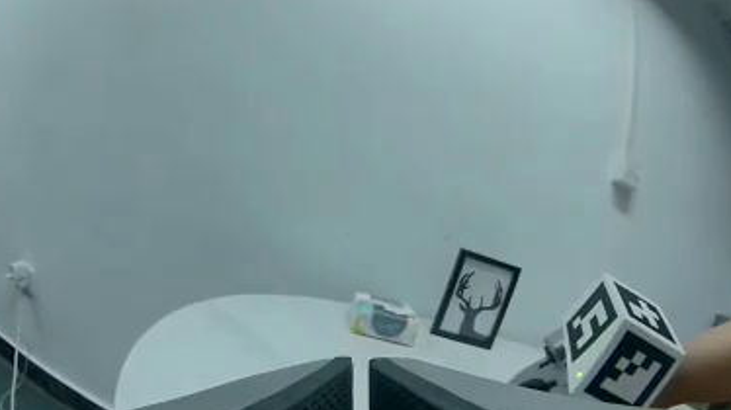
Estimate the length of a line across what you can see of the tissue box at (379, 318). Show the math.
True span: about 12.7 cm
Edges: (350, 311), (417, 327)
Span in pixels = sqrt((417 - 350)^2 + (327 - 311)^2) = 69 px
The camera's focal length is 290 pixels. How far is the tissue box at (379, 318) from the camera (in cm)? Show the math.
Distance = focal length * true span / span in pixels = 290 * 12.7 / 69 = 53.4 cm
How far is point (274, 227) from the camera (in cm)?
70.0
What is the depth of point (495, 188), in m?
0.72
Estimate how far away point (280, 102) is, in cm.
68.6
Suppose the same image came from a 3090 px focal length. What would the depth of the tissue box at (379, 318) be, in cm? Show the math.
Distance = focal length * true span / span in pixels = 3090 * 12.7 / 69 = 568.7 cm
